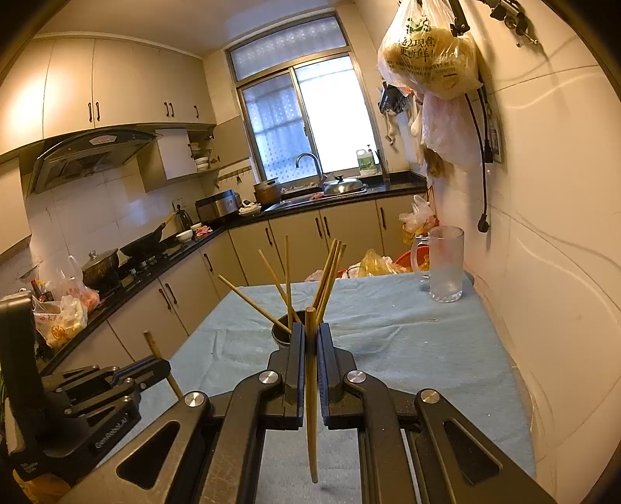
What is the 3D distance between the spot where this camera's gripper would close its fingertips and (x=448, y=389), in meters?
0.296

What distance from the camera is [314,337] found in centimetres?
11.5

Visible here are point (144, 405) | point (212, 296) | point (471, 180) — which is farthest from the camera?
point (212, 296)

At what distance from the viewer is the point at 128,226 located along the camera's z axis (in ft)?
4.508

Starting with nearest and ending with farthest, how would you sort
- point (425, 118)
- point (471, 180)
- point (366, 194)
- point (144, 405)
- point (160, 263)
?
point (144, 405) → point (425, 118) → point (471, 180) → point (160, 263) → point (366, 194)

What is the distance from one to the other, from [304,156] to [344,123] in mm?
476

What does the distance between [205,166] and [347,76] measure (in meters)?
1.540

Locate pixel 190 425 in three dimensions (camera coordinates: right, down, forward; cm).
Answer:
(-3.3, 4.6, 5.2)

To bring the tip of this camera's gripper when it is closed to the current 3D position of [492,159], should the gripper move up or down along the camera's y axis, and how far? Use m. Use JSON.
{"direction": "up", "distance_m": 0.306}

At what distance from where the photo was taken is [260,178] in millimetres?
2118

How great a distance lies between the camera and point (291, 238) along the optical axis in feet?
5.384

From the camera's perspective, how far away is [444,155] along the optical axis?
0.531m

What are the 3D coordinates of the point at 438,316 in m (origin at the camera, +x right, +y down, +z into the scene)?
(0.267, 0.100, 0.423)

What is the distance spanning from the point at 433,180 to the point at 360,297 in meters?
0.914

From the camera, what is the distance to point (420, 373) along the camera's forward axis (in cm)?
32.4

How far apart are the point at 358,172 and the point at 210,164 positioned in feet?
4.635

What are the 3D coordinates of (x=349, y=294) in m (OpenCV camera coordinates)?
(0.108, 0.067, 0.588)

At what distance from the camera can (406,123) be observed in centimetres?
125.5

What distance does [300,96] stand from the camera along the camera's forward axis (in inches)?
67.49

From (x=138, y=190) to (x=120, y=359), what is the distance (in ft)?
4.310

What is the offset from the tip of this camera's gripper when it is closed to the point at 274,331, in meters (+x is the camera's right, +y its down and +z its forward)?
(-0.052, 0.064, 0.235)

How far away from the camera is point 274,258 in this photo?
1751mm

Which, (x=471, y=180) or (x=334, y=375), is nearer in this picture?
(x=334, y=375)

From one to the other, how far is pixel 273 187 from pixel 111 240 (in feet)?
4.419

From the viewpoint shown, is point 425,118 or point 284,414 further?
point 425,118

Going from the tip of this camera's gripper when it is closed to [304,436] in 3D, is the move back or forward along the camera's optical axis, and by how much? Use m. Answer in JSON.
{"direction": "forward", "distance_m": 0.147}

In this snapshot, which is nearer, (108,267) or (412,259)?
(412,259)
